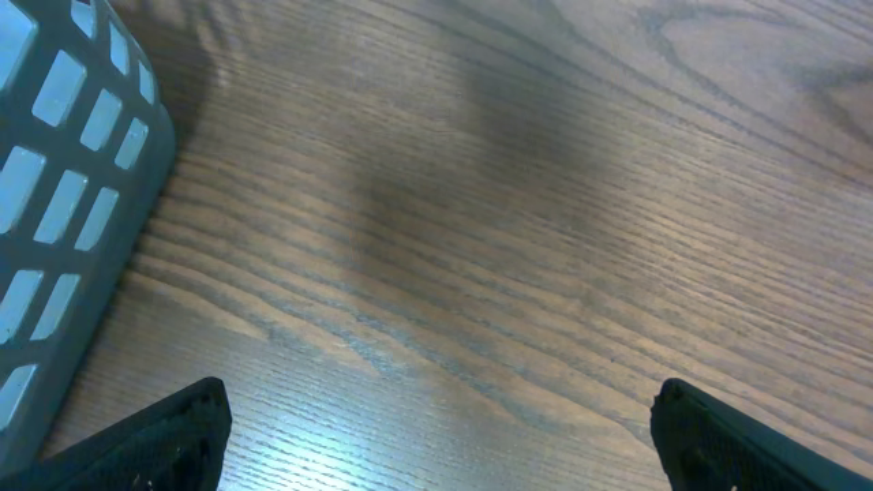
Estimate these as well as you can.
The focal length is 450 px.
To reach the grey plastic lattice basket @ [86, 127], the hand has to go left.
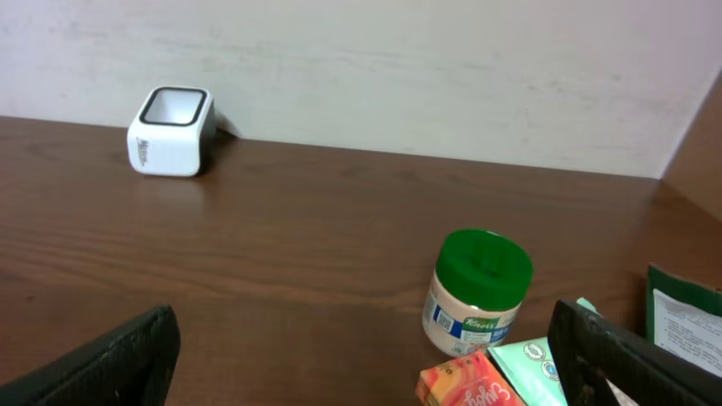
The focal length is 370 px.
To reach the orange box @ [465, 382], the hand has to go right.
